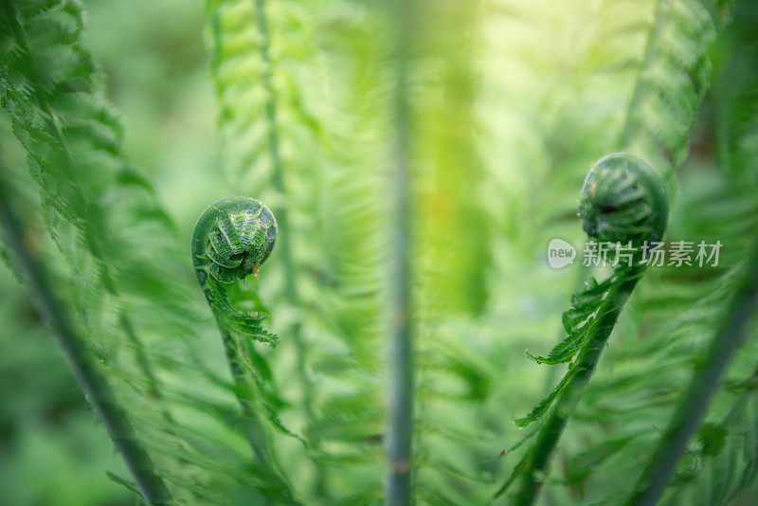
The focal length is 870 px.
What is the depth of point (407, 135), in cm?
34.2
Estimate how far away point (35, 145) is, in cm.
30.5
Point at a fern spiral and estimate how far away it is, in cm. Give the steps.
Position in the image: (232, 258)
Edges: (232, 197), (236, 332)
Size in pixels = √((236 − 232)² + (332 − 197)²) = 135 px
True size ≈ 4.4 cm
Depth = focal length × true size / size in pixels = 870 × 4.4 / 135 = 28.4 cm
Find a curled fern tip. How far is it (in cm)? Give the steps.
Position in the image: (623, 201)
Edges: (597, 162), (651, 241)
Size in pixels = √((651 − 597)² + (241 − 162)²) = 96 px
True size ≈ 2.9 cm
Depth = focal length × true size / size in pixels = 870 × 2.9 / 96 = 26.3 cm
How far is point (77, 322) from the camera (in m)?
0.326
